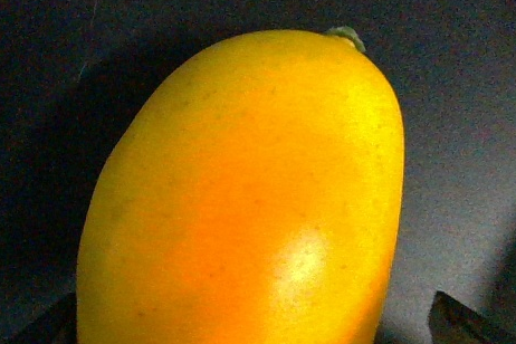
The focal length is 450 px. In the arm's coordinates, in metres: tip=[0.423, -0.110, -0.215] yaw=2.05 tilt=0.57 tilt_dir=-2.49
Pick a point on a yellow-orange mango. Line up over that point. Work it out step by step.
Yellow-orange mango: pixel (244, 188)
Where the gripper would land: (245, 305)
Gap right in the image: about 0.000 m
Gap up in the image: about 0.025 m
Image right, in the arm's axes = (cos(yaw), sin(yaw)) = (cos(2.05), sin(2.05)) = (-0.461, 0.887)
Image up, in the arm's axes = (-sin(yaw), cos(yaw)) = (-0.887, -0.461)
Move = gap right * image right + gap up * image up = 0.000 * (-0.461, 0.887) + 0.025 * (-0.887, -0.461) = (-0.022, -0.012) m
Goal = tip + move = (0.423, -0.110) + (-0.022, -0.012) = (0.401, -0.122) m
Length of the move = sqrt((-0.022)^2 + (-0.012)^2) = 0.025 m
Lined up already (within 0.02 m)? 0.025 >= 0.02, so no
